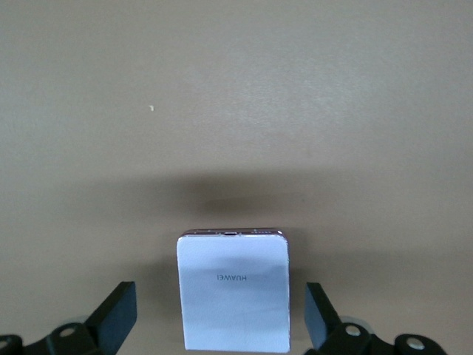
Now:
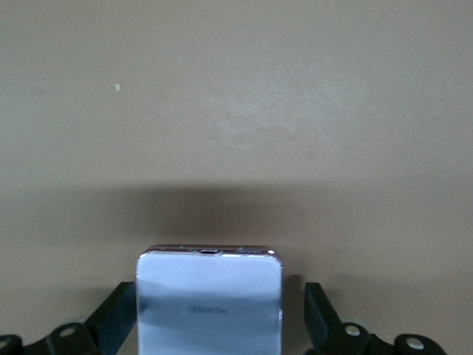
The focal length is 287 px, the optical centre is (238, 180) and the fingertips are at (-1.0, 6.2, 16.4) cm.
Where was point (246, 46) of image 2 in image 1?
[252, 67]
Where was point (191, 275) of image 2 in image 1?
[218, 251]
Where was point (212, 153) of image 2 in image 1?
[229, 156]
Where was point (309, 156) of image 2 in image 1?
[307, 154]
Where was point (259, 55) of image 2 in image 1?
[263, 74]
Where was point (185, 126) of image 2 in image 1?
[206, 135]
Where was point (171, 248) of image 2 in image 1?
[202, 231]
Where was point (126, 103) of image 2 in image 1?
[160, 120]
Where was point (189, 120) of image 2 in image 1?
[209, 131]
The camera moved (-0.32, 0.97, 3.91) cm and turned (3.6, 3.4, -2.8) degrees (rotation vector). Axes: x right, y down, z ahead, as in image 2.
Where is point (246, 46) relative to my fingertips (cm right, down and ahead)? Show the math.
Match in image 1: (252, 67)
Lens distortion: small
With the camera's turn undone = (252, 67) rotated by (-3.6, -3.4, 2.8) degrees = (240, 88)
Shift in y = 88 - 46 = 42 px
Pixels from centre = 88 - 180 = -92 px
Depth = (focal length * move down - pixels from centre * move ahead) / shift = (287 * 0.97 - (-92) * 3.91) / 42 = (278.39 - (-359.72)) / 42 = 638.11 / 42 = 15.2 cm
Right of the camera = (x - centre x) * depth / focal length = (246 - 238) * 15.2 / 287 = 0.4 cm
Down from the camera = (y - centre y) * depth / focal length = (46 - 180) * 15.2 / 287 = -7.1 cm
Offset = (right, down, depth) - fingertips = (0.4, -7.1, 15.2) - (-1.0, 6.2, 16.4) = (1.4, -13.3, -1.2) cm
Between the fingers? no
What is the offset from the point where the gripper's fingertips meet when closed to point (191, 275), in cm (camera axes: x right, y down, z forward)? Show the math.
Match in image 1: (218, 251)
Lens distortion: small
With the camera's turn undone = (218, 251) rotated by (-3.6, -3.4, 2.8) degrees = (196, 269)
Shift in y = 269 - 275 = -6 px, too small to triangulate
Estimated depth ≈ 14.2 cm
Right of the camera = (x - centre x) * depth / focal length = (191 - 238) * 14.2 / 287 = -2.3 cm
Down from the camera = (y - centre y) * depth / focal length = (275 - 180) * 14.2 / 287 = 4.7 cm
Offset = (right, down, depth) - fingertips = (-2.3, 4.7, 14.2) - (-1.0, 6.2, 16.4) = (-1.3, -1.5, -2.2) cm
Between the fingers? maybe
